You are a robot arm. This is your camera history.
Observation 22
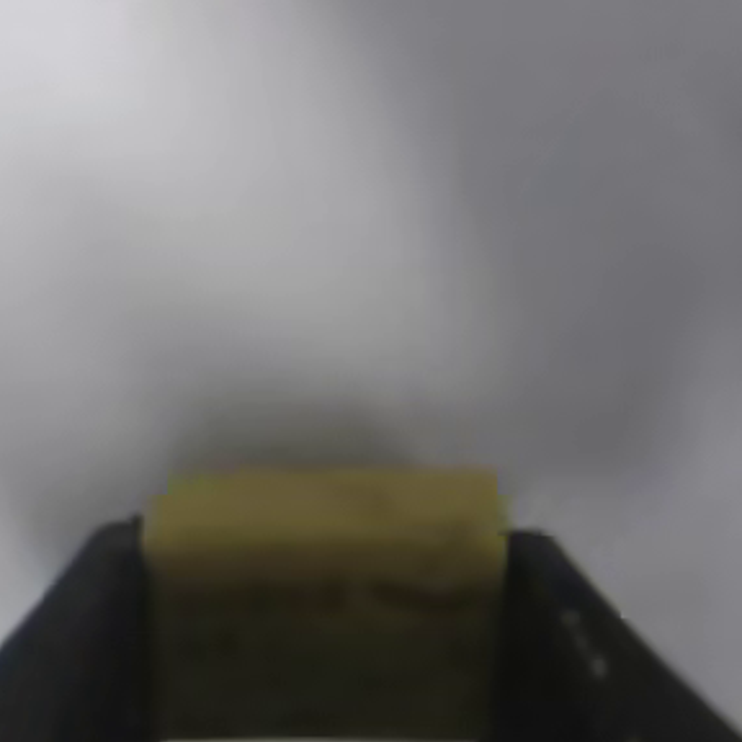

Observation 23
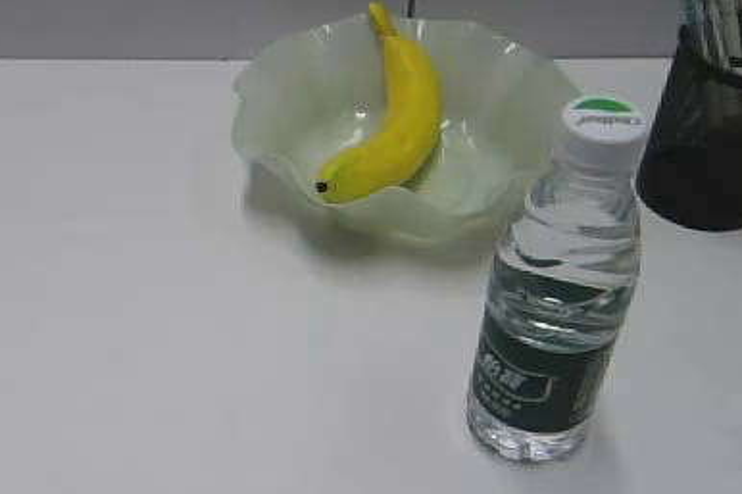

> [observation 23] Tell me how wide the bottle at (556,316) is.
0.058m
